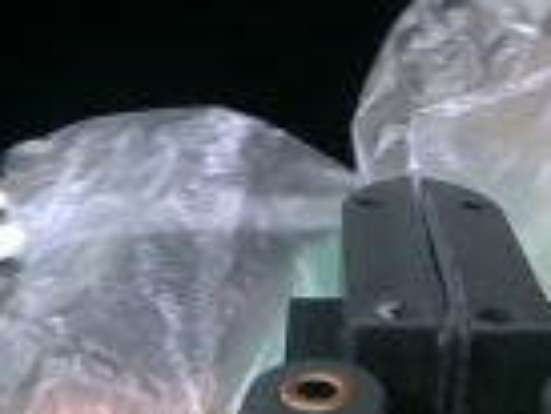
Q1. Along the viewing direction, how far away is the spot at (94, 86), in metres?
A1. About 1.08 m.

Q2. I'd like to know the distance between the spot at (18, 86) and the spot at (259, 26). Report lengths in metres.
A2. About 0.32 m.

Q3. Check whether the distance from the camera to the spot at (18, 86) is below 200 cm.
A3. Yes.

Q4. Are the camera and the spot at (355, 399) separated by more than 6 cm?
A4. Yes.

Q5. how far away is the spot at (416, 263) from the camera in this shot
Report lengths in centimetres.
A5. About 9 cm.

